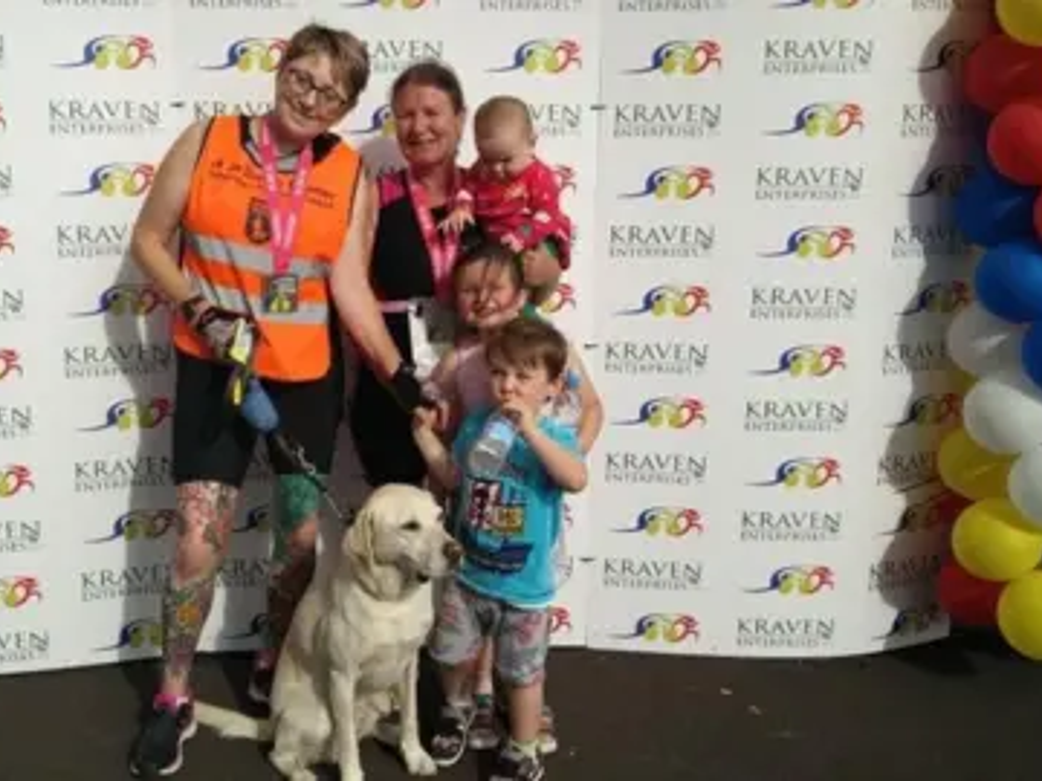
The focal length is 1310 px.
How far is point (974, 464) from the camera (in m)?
4.305
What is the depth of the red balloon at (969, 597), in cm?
443.6
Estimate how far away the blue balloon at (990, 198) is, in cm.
404.3
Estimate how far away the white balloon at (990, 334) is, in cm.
413.7
